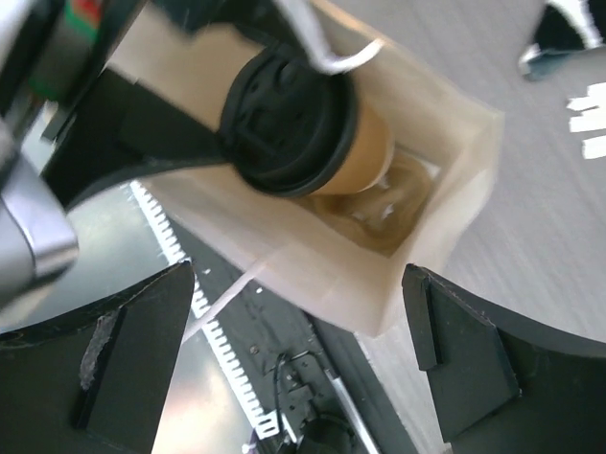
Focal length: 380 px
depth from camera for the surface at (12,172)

65 mm.

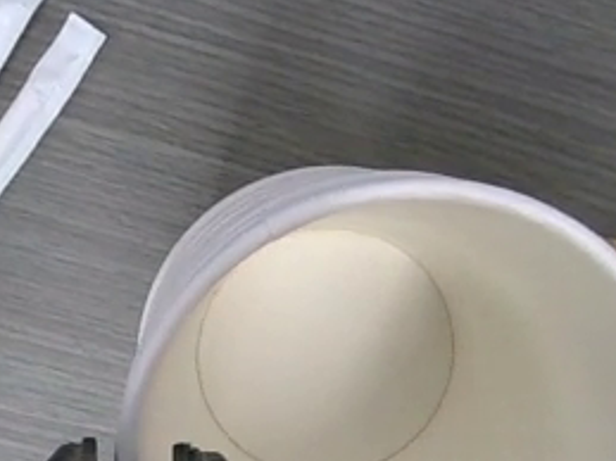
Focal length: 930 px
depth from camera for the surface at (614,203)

324 mm.

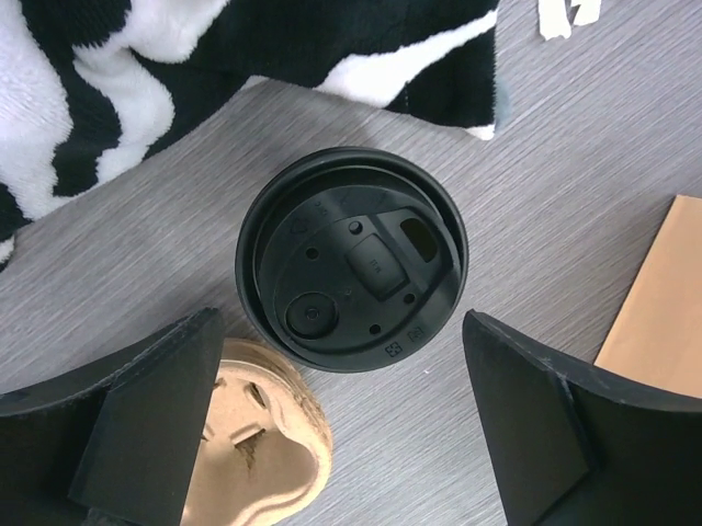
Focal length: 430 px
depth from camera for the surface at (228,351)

208 mm.

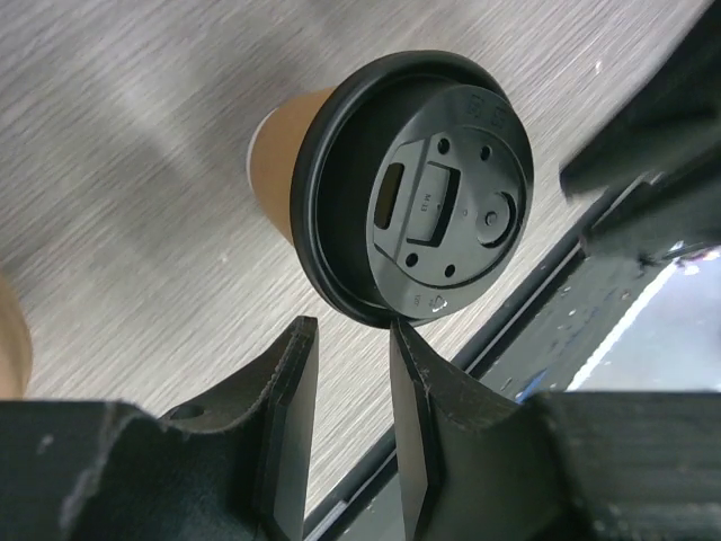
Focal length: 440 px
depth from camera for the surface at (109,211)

176 mm.

